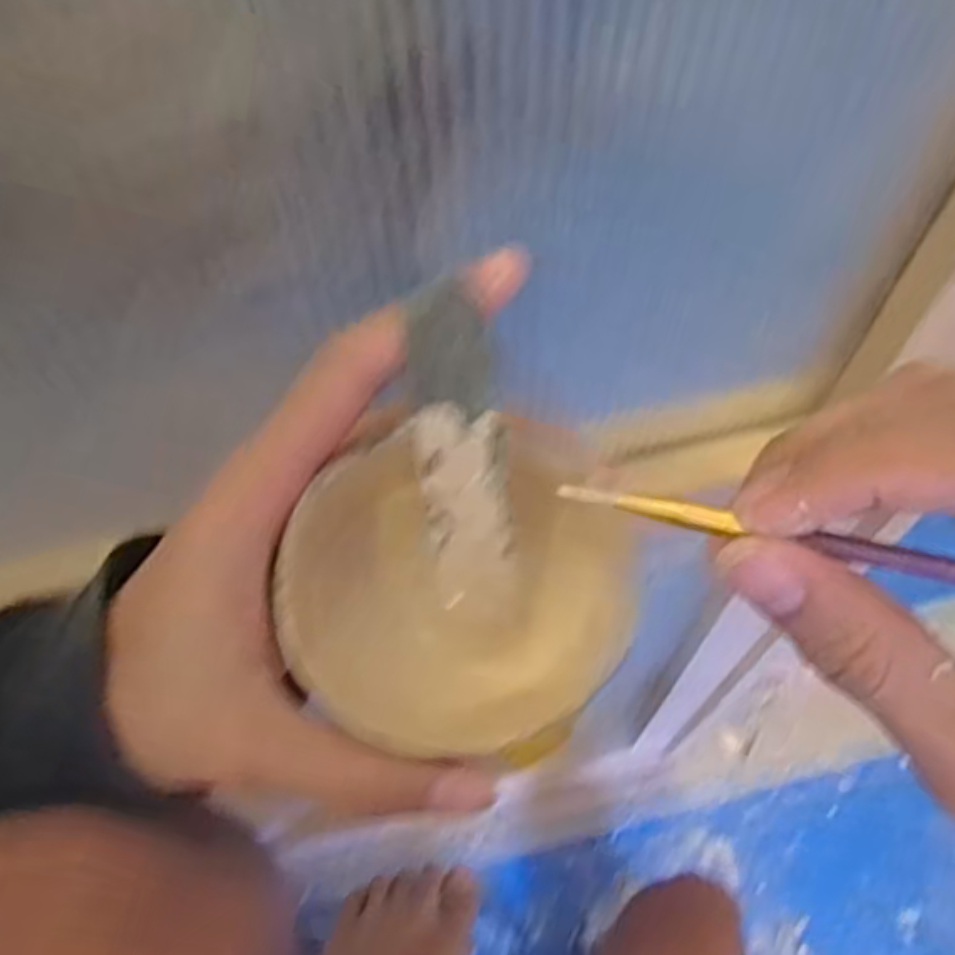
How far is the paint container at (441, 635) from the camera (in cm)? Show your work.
Endpoints: (270, 591), (638, 591)
Physical size ≈ 9.2 cm
Size in pixels = 638 - 270 = 368 px
Focal length ≈ 1000 px
Depth = focal length · physical size / size in pixels = 1000 · 9.2 / 368 = 25.0 cm
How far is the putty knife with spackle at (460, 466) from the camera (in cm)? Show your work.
Endpoints: (440, 279), (479, 614)
Physical size ≈ 8.1 cm
Size in pixels = √((479 - 440)² + (614 - 279)²) = 337 px
Depth = focal length · physical size / size in pixels = 1000 · 8.1 / 337 = 24.0 cm
